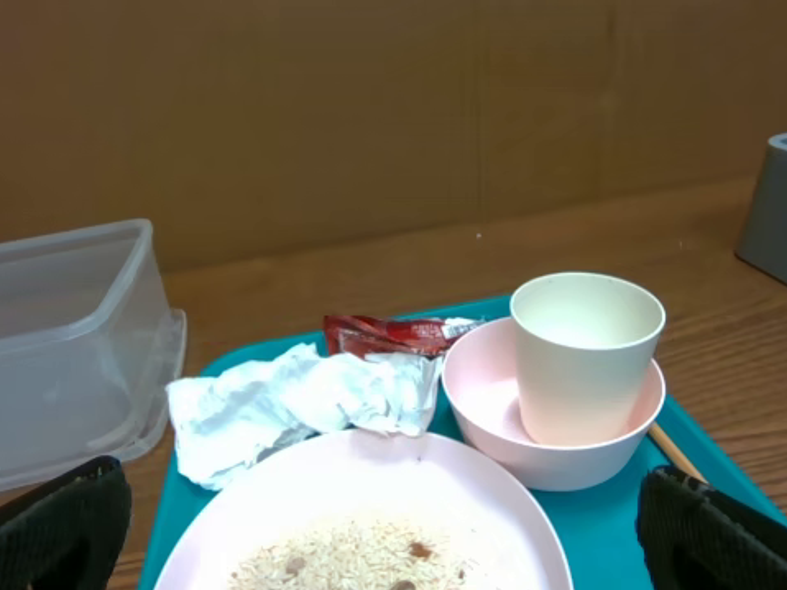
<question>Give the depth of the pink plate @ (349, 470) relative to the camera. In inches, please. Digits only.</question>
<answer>11.7</answer>
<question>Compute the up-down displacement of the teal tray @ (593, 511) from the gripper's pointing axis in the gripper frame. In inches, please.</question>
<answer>down 5.8</answer>
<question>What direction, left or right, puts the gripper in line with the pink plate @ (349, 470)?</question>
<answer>left</answer>
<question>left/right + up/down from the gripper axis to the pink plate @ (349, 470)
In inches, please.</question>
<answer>left 0.8; down 5.7</answer>
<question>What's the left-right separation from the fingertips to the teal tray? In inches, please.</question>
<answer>right 4.2</answer>
